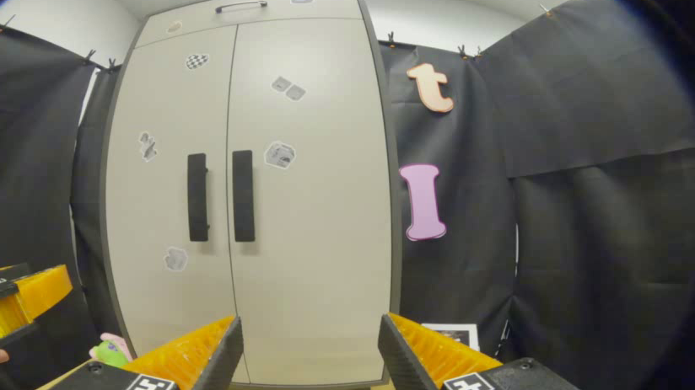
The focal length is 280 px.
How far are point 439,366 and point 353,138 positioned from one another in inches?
14.89

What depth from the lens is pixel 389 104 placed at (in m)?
0.426

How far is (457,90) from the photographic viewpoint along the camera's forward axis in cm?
106.6

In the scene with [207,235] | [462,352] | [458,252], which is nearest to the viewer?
[462,352]

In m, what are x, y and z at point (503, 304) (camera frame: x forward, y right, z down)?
(0.992, 0.739, 0.533)

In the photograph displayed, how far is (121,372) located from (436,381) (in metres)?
0.116

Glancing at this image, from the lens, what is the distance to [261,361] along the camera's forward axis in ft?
1.269

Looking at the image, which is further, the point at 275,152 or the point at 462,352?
the point at 275,152

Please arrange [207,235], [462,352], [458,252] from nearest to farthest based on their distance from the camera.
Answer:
[462,352] < [207,235] < [458,252]

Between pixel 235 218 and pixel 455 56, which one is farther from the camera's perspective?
pixel 455 56

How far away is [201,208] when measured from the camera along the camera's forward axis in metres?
0.349

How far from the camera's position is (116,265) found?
0.344 m

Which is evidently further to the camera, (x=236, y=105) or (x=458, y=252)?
(x=458, y=252)

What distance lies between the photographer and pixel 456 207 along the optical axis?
3.256 feet

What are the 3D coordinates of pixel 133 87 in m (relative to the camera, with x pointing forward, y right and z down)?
(0.369, -0.404, -0.259)

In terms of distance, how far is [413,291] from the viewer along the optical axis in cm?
94.3

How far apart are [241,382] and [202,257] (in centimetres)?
33.0

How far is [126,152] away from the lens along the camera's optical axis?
35.9 cm

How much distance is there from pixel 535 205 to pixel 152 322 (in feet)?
4.152

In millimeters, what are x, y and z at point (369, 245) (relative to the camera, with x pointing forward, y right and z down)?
(411, 35, 88)

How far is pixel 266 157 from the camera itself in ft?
1.307

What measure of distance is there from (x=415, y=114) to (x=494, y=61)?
56.7cm

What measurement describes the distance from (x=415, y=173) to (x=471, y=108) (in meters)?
0.475
